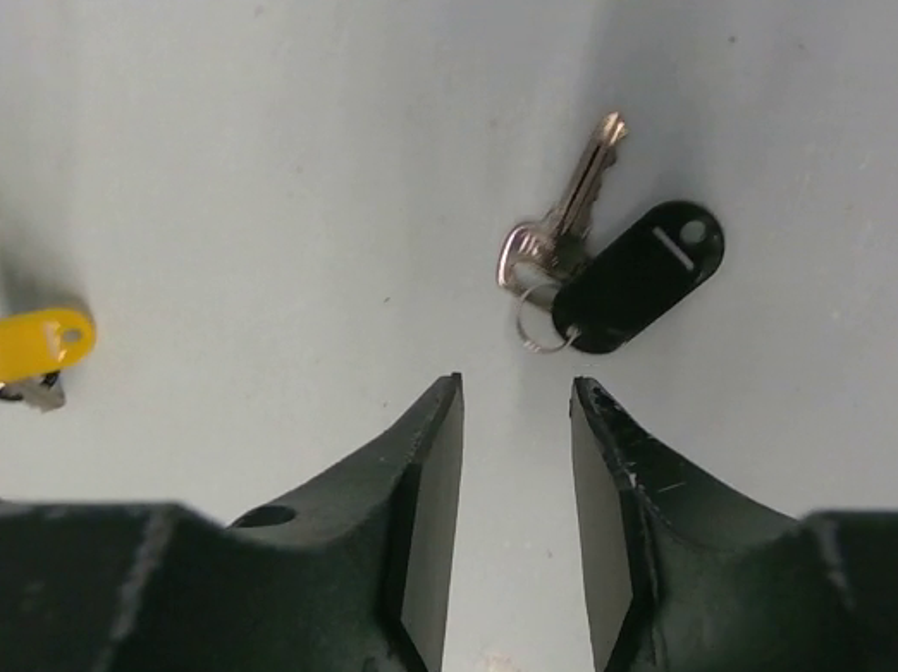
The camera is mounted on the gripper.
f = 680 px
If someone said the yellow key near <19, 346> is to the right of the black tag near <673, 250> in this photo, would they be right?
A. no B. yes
A. no
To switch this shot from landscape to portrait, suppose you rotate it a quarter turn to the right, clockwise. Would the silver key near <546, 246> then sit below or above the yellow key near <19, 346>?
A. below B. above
A. below
